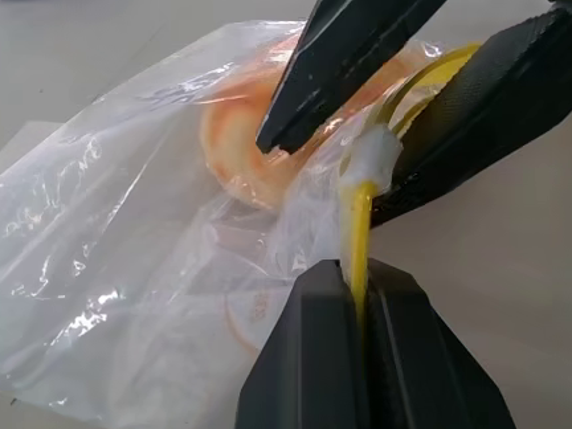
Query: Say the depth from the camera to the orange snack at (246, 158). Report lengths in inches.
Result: 6 inches
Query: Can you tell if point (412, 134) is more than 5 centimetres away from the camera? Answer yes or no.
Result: yes
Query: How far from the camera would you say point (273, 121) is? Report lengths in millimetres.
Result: 102 millimetres
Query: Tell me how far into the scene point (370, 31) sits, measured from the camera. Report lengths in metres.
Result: 0.09 metres
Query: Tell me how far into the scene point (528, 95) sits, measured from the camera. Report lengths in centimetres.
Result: 10 centimetres
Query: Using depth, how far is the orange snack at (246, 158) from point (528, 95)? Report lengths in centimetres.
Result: 9 centimetres
